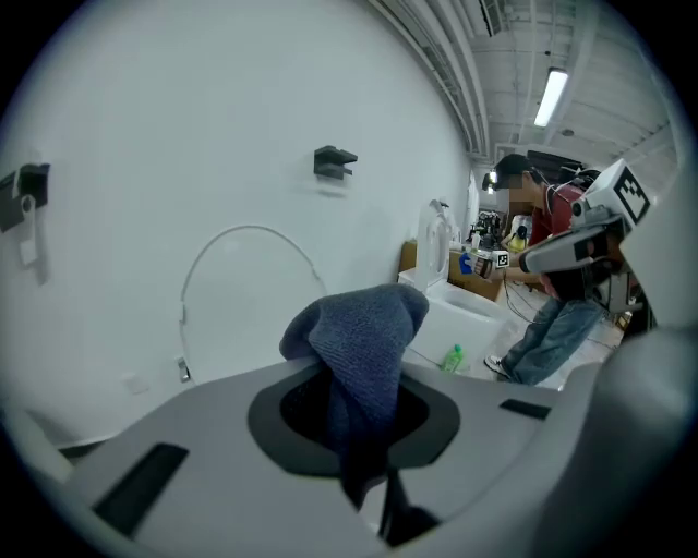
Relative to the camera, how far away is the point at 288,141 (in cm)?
49.5

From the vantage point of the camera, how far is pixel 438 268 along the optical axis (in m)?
1.007

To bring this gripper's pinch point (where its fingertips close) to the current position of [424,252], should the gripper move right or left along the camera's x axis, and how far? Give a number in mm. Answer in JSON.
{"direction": "right", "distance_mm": 410}

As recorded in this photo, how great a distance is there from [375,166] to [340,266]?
0.631 metres

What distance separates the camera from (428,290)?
911 millimetres

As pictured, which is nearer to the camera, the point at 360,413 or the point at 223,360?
the point at 360,413

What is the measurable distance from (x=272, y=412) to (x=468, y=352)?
3.568 ft

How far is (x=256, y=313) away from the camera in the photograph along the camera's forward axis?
0.304 metres

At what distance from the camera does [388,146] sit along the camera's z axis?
0.896 metres

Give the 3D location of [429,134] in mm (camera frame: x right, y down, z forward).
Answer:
(807, -1409, 1256)

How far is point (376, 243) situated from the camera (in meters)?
1.079

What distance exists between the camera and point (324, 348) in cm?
8.1

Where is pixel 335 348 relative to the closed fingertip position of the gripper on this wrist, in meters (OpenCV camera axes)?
(-0.015, -0.016, -0.031)

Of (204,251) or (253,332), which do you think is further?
(253,332)

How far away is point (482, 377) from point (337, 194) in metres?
1.381

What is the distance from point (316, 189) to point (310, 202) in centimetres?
6.7

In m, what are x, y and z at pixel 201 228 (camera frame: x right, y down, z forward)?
(-0.450, -0.142, 0.395)

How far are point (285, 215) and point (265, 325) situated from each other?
437mm

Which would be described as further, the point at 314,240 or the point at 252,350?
the point at 314,240

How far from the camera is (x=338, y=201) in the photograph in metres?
0.757

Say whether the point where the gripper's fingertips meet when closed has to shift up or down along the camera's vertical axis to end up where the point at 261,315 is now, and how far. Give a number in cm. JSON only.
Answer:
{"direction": "down", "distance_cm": 3.1}

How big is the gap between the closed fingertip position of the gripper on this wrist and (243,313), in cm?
27.6

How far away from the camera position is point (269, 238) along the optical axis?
312mm

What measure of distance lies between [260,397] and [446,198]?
270.3 centimetres

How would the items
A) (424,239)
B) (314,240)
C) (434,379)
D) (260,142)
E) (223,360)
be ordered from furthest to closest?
(424,239) → (314,240) → (260,142) → (223,360) → (434,379)

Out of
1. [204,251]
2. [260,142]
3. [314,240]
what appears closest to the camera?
[204,251]

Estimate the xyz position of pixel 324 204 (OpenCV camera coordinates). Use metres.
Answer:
(-0.108, -0.317, 0.703)
